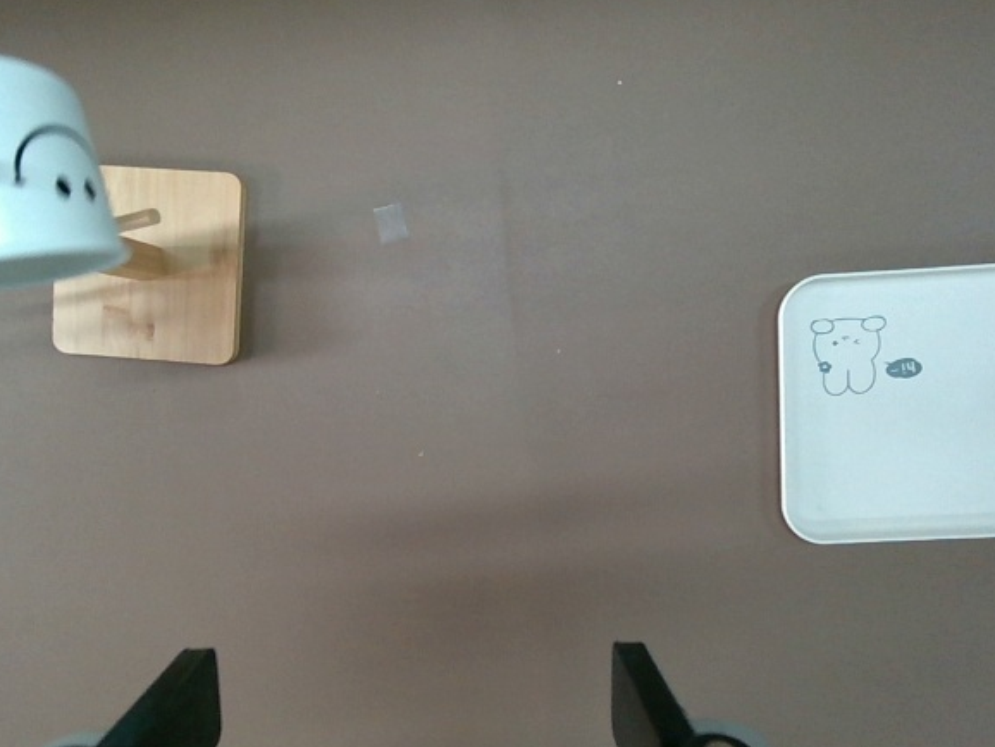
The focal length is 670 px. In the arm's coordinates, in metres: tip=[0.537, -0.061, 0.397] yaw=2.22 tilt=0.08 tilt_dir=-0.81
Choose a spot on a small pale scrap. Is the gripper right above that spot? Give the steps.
Small pale scrap: at (393, 229)
Going straight down, the gripper lands at: (486, 435)
Offset right in the image ≈ -0.075 m
Offset up in the image ≈ 0.174 m
Image right, in the arm's axes = (cos(yaw), sin(yaw)) = (cos(2.22), sin(2.22)) = (-0.605, 0.797)
Image up, in the arm's axes = (-sin(yaw), cos(yaw)) = (-0.797, -0.605)
Move = offset right · image right + offset up · image up = -0.075 · (-0.605, 0.797) + 0.174 · (-0.797, -0.605) = (-0.093, -0.165) m
Goal = tip + move = (0.537, -0.061) + (-0.093, -0.165) = (0.444, -0.226) m
Length of the move = √((-0.093)² + (-0.165)²) = 0.189 m
Lined up (within 0.02 m)? 0.189 ≥ 0.02, so no
